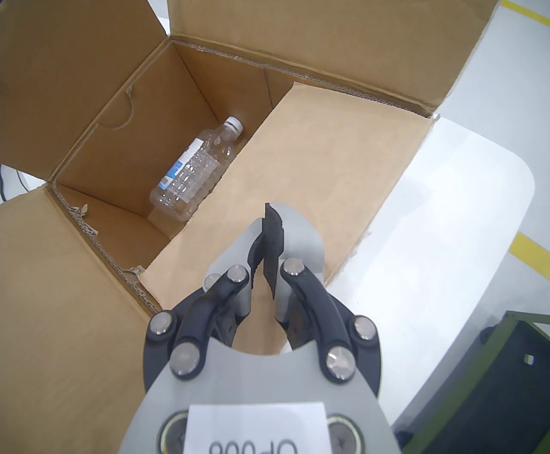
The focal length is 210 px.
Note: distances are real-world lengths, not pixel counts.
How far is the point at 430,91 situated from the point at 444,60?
1.9cm

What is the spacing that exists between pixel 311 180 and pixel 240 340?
119 millimetres

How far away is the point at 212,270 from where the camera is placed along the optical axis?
0.298ft

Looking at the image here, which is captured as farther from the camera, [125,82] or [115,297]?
[125,82]

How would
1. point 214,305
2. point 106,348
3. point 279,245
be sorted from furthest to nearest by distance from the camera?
point 106,348, point 279,245, point 214,305

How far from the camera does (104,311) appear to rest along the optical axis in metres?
0.147

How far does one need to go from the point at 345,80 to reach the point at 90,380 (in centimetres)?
28.0

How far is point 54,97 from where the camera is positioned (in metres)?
0.199

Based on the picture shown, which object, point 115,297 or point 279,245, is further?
point 115,297

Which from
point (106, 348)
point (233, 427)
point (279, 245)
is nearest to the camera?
point (233, 427)

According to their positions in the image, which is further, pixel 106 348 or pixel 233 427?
pixel 106 348

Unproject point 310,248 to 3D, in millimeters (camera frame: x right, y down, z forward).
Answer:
(20, 12, 93)

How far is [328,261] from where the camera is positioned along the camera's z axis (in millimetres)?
131

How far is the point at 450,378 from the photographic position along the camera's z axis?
647 mm

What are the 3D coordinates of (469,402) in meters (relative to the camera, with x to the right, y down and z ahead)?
(0.618, 0.542, 0.527)

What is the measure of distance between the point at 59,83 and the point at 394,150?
324 millimetres

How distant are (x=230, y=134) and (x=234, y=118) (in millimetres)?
26

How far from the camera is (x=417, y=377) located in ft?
0.729

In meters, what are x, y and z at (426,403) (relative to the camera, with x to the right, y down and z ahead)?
(0.578, 0.645, 0.654)

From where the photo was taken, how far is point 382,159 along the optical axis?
0.461 feet

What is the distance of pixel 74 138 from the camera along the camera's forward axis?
8.98 inches

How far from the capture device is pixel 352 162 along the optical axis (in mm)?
147

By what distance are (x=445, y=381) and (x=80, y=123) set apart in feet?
3.860
